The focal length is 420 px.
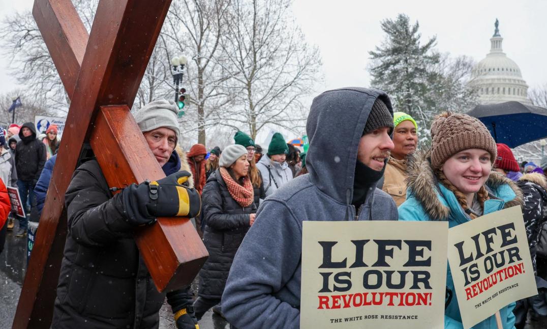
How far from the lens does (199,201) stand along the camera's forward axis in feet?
5.32

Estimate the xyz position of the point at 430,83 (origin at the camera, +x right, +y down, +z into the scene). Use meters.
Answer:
(10.39, -5.34, 27.74)

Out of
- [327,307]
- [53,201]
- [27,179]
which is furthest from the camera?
[27,179]

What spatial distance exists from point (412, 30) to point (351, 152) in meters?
29.6

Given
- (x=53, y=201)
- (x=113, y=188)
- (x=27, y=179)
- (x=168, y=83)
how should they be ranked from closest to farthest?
(x=113, y=188)
(x=53, y=201)
(x=27, y=179)
(x=168, y=83)

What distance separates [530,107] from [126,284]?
18.3 feet

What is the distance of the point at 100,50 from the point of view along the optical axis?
69.5 inches

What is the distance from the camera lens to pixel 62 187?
81.2 inches

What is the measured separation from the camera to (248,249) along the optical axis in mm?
1582

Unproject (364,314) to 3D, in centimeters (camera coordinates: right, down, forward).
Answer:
(33, 54, 152)

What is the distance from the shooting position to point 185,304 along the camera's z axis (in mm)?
2412

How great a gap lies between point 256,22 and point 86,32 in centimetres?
2022

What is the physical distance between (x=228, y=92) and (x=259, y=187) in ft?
59.4

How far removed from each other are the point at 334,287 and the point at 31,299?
165 cm

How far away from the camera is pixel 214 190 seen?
4608mm

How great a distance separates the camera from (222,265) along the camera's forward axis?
4.37 metres

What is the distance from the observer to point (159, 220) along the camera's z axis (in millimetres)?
1529

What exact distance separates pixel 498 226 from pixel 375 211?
63cm

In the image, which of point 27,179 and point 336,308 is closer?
point 336,308

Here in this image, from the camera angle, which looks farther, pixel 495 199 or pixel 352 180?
pixel 495 199

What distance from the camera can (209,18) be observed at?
22.0 m

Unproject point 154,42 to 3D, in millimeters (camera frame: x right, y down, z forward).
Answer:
(-488, -501, 1727)

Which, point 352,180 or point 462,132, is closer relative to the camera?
point 352,180
